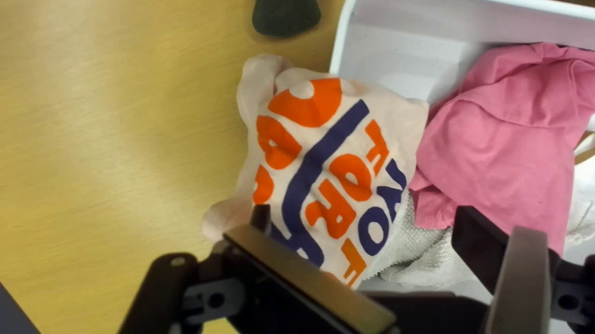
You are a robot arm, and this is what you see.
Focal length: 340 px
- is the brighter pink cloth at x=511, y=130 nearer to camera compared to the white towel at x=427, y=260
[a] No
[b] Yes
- [b] Yes
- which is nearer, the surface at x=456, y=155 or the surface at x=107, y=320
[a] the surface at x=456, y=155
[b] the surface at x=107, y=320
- [a] the surface at x=456, y=155
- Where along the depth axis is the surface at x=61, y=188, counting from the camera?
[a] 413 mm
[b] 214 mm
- [a] 413 mm
